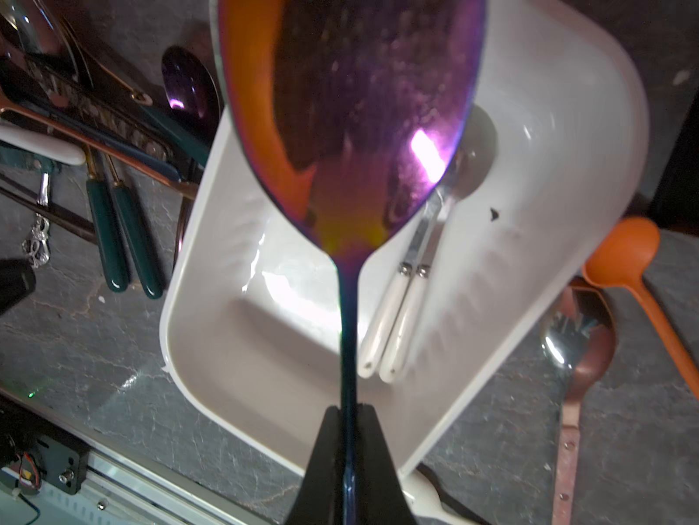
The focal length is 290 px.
Does the spot at (x=462, y=477) lie farther from the camera than the spot at (x=496, y=269)? Write 1 for yes and 0 for no.
Answer:
1
What's the camera depth reading for the spot at (x=128, y=287)? Round it. Reply in plain English.
Answer:
In this image, the depth of the spot at (x=128, y=287) is roughly 10 inches.
i need the depth for the spot at (x=165, y=453)
Round it. Reply in plain English.
Answer:
The camera is separated from the spot at (x=165, y=453) by 12 inches.
In this picture, how far from the camera is the spot at (x=23, y=48)? Round it. Reply in plain English.
Answer:
In this image, the depth of the spot at (x=23, y=48) is roughly 8 inches.
Looking at this photo, what's the depth of the spot at (x=269, y=239)? Round it. Reply in plain English.
Answer:
In camera coordinates, the spot at (x=269, y=239) has a depth of 8 inches.
How far does the spot at (x=597, y=49) lie from the point of view of this shot? Round it. Reply in plain English.
Answer:
The spot at (x=597, y=49) has a depth from the camera of 4 inches.
Let me check the distance from the spot at (x=23, y=48) to the spot at (x=165, y=453). Round it. Reply in plain English.
Answer:
As the crow flies, the spot at (x=23, y=48) to the spot at (x=165, y=453) is 13 inches.
